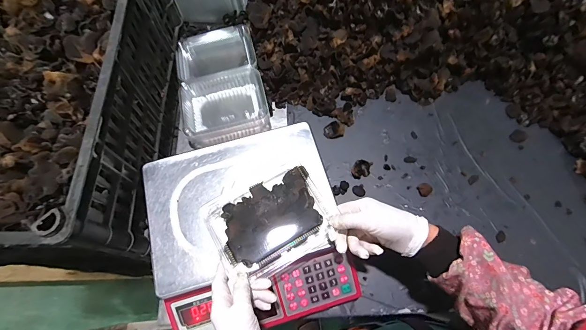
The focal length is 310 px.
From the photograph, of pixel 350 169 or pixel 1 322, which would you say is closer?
pixel 350 169

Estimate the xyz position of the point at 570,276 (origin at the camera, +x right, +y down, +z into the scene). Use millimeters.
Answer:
(491, 197, 546)

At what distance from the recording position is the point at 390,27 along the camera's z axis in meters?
0.65

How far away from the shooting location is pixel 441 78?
0.67 metres

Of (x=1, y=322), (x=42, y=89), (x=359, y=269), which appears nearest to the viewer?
(x=42, y=89)

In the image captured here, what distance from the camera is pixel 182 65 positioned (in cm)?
70.9

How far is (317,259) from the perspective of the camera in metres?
0.49

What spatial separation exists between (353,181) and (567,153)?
1.448 ft

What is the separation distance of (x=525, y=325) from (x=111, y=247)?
1.764ft

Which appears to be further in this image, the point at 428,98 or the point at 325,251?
the point at 428,98

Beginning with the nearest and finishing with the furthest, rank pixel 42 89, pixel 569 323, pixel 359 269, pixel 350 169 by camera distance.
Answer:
1. pixel 569 323
2. pixel 42 89
3. pixel 359 269
4. pixel 350 169

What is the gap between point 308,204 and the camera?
0.47m

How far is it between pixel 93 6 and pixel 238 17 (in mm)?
316

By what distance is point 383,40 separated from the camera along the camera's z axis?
65.9cm

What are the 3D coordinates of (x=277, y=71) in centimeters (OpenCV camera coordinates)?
(-3.3, -19.7, 64.5)

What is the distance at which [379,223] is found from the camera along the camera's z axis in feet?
1.33

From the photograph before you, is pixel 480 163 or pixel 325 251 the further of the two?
pixel 480 163

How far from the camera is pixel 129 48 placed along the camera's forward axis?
0.51 metres

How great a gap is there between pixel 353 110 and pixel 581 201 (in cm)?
47.0

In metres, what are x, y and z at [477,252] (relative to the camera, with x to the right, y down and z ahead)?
(0.227, 0.107, 0.378)

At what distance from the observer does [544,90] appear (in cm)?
64.3

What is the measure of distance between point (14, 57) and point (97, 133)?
184mm

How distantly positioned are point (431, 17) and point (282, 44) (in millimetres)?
306
